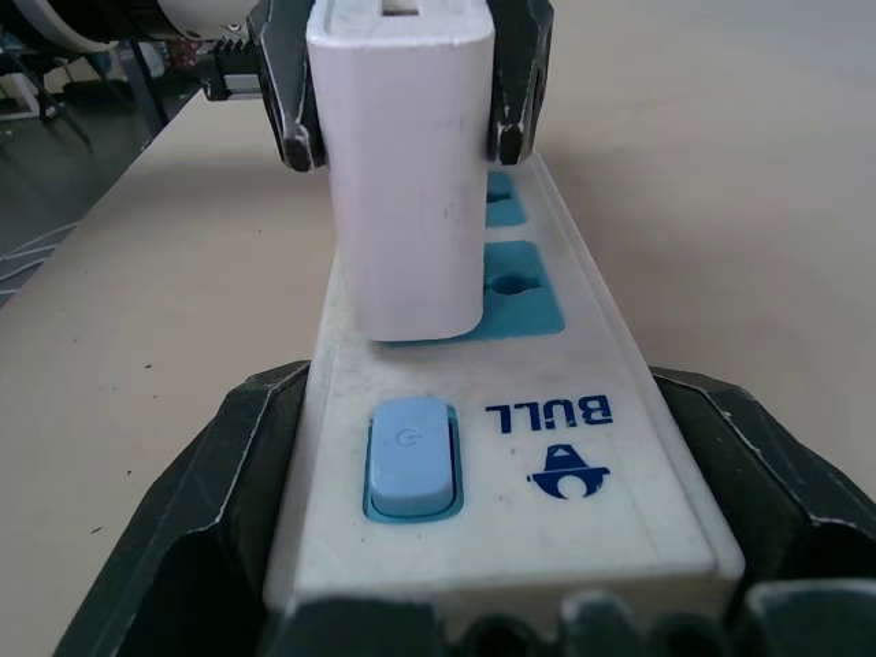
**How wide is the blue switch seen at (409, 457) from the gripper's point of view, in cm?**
1

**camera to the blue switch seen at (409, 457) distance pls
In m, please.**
0.07

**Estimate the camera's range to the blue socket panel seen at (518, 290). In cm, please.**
11

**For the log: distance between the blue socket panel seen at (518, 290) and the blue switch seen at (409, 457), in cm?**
5

